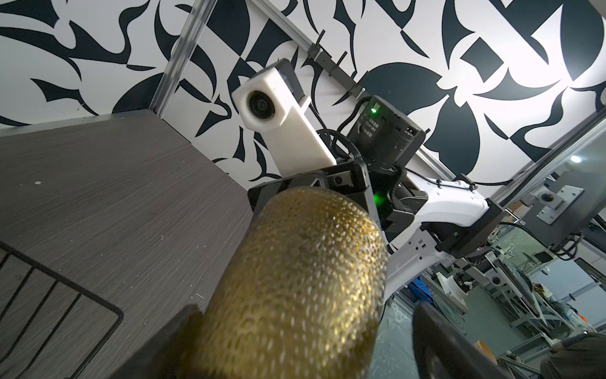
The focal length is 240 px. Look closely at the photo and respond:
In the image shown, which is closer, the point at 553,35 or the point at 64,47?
the point at 64,47

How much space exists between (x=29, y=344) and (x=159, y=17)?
26.69 inches

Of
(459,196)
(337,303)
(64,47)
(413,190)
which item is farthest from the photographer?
(64,47)

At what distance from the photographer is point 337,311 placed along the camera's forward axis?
0.262 ft

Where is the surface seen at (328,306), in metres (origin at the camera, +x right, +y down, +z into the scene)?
(0.008, 0.035, 0.079)

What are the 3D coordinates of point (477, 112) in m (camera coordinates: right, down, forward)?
(0.484, -0.200, 0.665)

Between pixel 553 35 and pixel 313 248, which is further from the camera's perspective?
pixel 553 35

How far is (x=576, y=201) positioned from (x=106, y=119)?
4.029 ft

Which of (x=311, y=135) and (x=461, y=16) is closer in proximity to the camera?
(x=311, y=135)

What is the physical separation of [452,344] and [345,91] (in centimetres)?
72.7

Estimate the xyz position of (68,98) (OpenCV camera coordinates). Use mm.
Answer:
(-536, -194, 543)

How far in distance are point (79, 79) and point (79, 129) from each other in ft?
0.346

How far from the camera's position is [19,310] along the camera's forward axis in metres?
0.306

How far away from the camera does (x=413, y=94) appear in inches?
26.72

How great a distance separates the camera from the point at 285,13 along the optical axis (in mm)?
669

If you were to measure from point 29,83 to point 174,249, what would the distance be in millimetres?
403

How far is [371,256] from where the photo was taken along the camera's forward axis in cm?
9.9

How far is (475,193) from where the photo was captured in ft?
1.451

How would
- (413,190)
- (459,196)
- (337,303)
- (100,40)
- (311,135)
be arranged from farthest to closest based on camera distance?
1. (100,40)
2. (459,196)
3. (413,190)
4. (311,135)
5. (337,303)

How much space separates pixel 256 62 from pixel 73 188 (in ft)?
1.804

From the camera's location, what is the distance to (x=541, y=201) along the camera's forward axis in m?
0.692

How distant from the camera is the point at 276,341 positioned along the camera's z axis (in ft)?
0.232

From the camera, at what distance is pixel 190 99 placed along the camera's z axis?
0.823m
